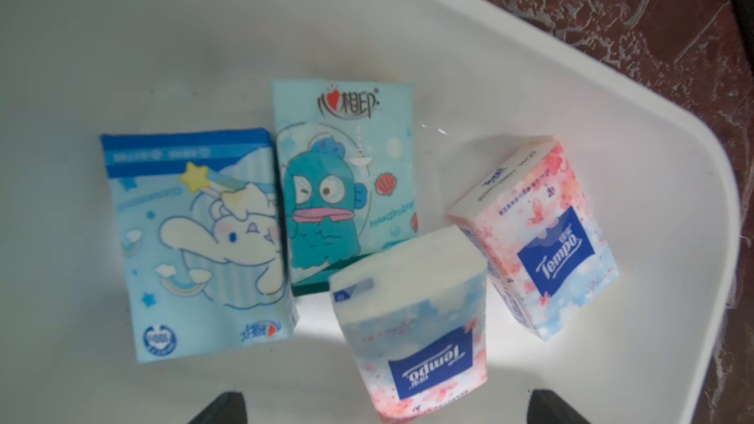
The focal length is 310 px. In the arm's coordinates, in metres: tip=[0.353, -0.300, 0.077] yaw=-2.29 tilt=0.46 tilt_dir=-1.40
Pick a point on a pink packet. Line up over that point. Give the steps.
Pink packet: pixel (413, 328)
Going straight down, the gripper lands at: (374, 377)
Offset right in the picture: about 0.011 m
Offset up in the picture: about 0.020 m
Picture right, in the arm's axes = (cos(yaw), sin(yaw)) = (cos(-2.29), sin(-2.29)) = (-0.659, -0.752)
Picture up, in the arm's axes = (-sin(yaw), cos(yaw)) = (0.752, -0.659)
Move = offset right * picture right + offset up * picture up = 0.011 * (-0.659, -0.752) + 0.020 * (0.752, -0.659) = (0.008, -0.021) m
New position = tip + move = (0.353, -0.300) + (0.008, -0.021) = (0.361, -0.321) m
Distance to move = sqrt(0.008^2 + (-0.021)^2) = 0.022 m
Lined up to begin with (within 0.02 m)? 0.022 >= 0.02, so no
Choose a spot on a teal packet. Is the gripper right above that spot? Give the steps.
Teal packet: pixel (342, 176)
Going straight down, the gripper lands at: (374, 377)
Offset right in the picture: about -0.009 m
Offset up in the picture: about 0.067 m
Picture right, in the arm's axes = (cos(yaw), sin(yaw)) = (cos(-2.29), sin(-2.29)) = (-0.659, -0.752)
Picture up, in the arm's axes = (-sin(yaw), cos(yaw)) = (0.752, -0.659)
Move = offset right * picture right + offset up * picture up = -0.009 * (-0.659, -0.752) + 0.067 * (0.752, -0.659) = (0.056, -0.037) m
New position = tip + move = (0.353, -0.300) + (0.056, -0.037) = (0.409, -0.337) m
Distance to move = sqrt(0.056^2 + (-0.037)^2) = 0.067 m
Lined up (within 0.02 m)? 0.067 >= 0.02, so no
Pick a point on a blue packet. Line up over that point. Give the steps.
Blue packet: pixel (196, 243)
Going straight down, the gripper lands at: (374, 377)
Offset right in the picture: about -0.057 m
Offset up in the picture: about 0.046 m
Picture right, in the arm's axes = (cos(yaw), sin(yaw)) = (cos(-2.29), sin(-2.29)) = (-0.659, -0.752)
Picture up, in the arm's axes = (-sin(yaw), cos(yaw)) = (0.752, -0.659)
Move = offset right * picture right + offset up * picture up = -0.057 * (-0.659, -0.752) + 0.046 * (0.752, -0.659) = (0.072, 0.013) m
New position = tip + move = (0.353, -0.300) + (0.072, 0.013) = (0.425, -0.287) m
Distance to move = sqrt(0.072^2 + 0.013^2) = 0.073 m
Lined up to begin with (within 0.02 m)? 0.073 >= 0.02, so no
